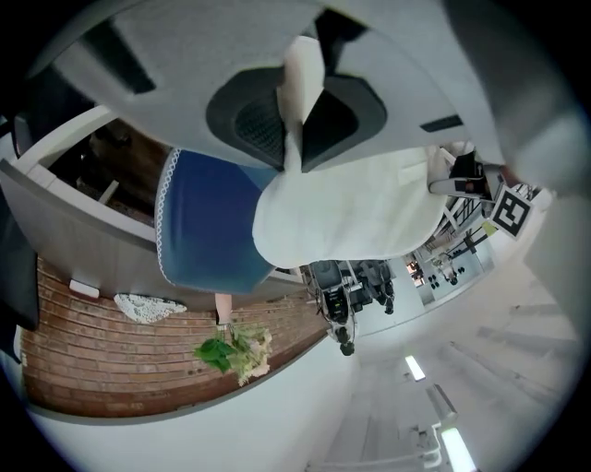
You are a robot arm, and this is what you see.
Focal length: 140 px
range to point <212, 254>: 11.4 in
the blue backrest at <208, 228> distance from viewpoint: 10.9 in
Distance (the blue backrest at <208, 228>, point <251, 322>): 52.3 in
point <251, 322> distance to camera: 49.6 in
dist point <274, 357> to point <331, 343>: 62.9 in
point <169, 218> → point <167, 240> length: 1.5 in
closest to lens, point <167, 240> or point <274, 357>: point <167, 240>
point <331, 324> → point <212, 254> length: 60.0 in
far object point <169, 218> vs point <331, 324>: point <331, 324>
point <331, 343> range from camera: 90.7 in
